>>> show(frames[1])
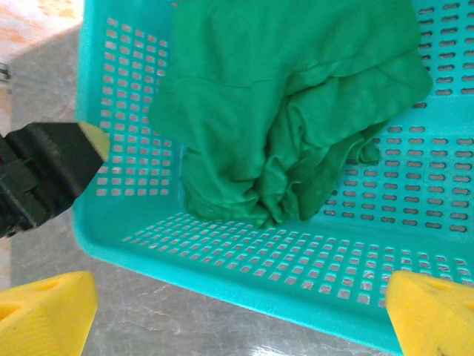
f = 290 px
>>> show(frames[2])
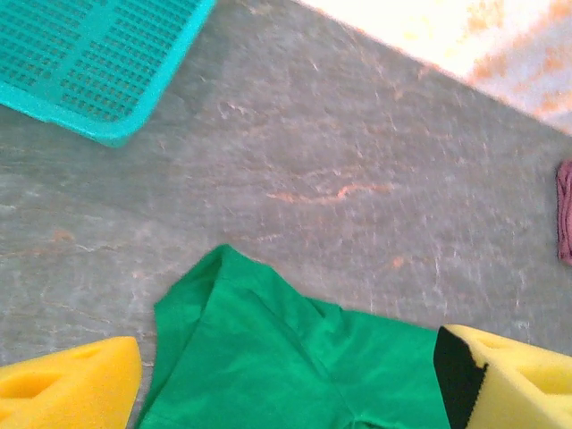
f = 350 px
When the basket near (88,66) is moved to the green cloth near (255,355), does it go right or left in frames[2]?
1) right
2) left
1
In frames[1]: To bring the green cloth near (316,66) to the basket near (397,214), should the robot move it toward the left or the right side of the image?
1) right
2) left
1
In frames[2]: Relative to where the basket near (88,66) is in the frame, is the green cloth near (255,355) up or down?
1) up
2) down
2
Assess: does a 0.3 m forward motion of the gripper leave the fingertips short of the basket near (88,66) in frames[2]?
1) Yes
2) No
1
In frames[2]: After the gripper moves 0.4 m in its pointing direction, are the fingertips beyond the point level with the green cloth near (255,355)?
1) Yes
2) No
1
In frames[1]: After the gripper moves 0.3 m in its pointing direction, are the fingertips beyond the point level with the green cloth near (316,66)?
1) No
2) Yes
2
